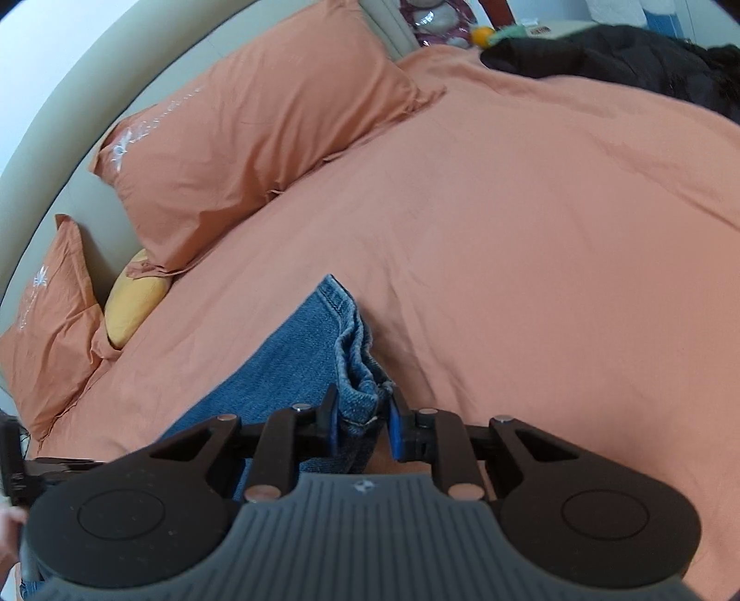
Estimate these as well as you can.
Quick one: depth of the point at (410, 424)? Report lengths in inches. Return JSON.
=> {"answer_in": 3.9}
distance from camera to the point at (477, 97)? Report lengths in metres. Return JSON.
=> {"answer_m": 0.451}
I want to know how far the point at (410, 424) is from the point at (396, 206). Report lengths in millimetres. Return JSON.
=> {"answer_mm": 315}
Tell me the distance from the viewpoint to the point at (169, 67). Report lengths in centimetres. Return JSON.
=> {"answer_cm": 57.1}
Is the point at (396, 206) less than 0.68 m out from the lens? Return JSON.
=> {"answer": true}
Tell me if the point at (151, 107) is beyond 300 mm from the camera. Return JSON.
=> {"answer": true}
